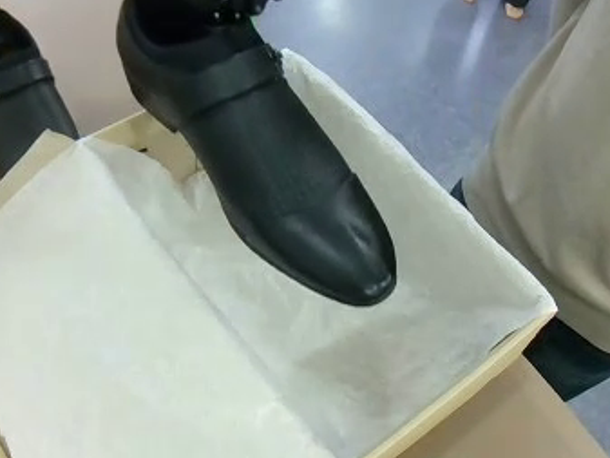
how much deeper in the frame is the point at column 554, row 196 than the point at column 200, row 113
15.9 cm.
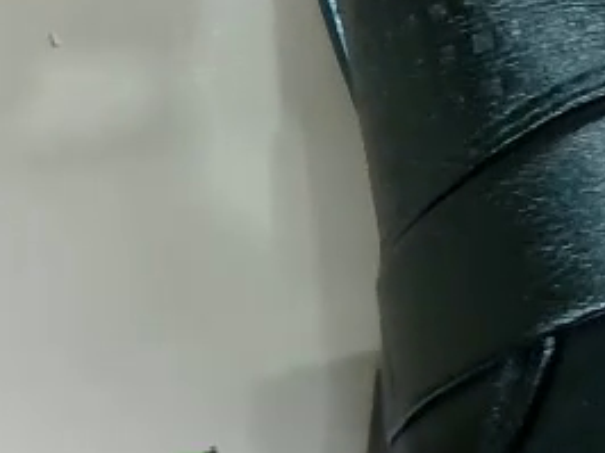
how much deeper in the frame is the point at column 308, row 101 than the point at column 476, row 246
5.8 cm.
